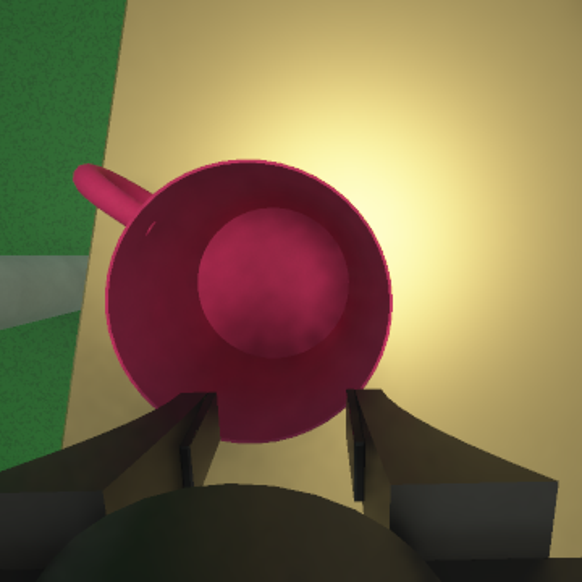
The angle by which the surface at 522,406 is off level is 0°.
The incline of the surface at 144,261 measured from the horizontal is 88°.
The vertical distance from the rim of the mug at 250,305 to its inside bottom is 0.095 m.
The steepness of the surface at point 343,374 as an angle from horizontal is 88°.
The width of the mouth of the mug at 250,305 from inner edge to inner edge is 0.088 m.
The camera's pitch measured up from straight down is 5°.
